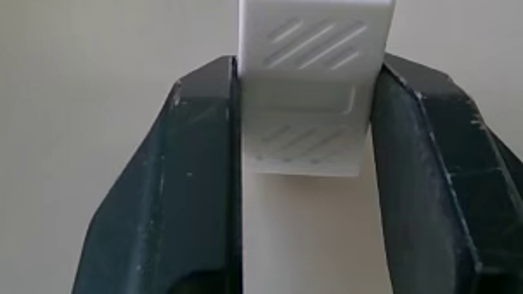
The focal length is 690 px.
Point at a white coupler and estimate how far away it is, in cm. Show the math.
Position in the image: (310, 23)
Edges: (240, 48), (383, 55)
Apparent size = sqrt((383 - 240)**2 + (55 - 48)**2) = 143 px
Actual size ~ 1.9 cm
Depth = focal length * actual size / apparent size = 690 * 1.9 / 143 = 9.2 cm
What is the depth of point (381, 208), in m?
0.09
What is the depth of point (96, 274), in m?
0.06
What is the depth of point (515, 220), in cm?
6.3
